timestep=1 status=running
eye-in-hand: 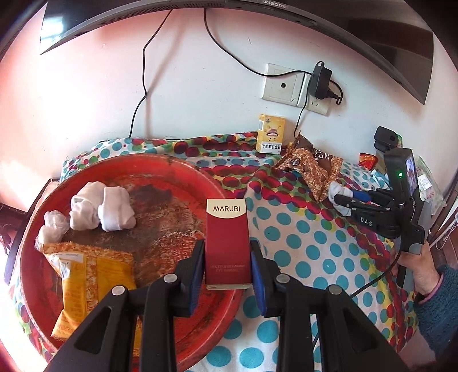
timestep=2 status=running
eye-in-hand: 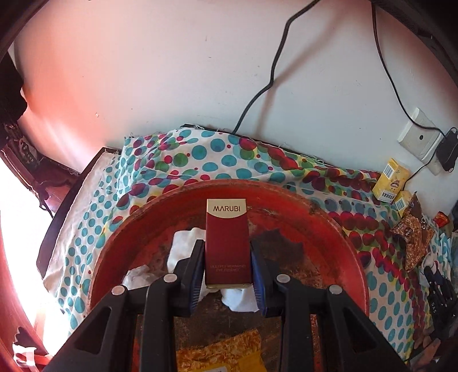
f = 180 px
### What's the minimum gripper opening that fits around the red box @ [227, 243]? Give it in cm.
About 2.6 centimetres

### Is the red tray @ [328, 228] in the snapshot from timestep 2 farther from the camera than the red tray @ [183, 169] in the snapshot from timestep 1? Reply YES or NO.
NO

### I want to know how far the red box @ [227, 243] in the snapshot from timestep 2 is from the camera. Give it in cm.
About 10.1 centimetres

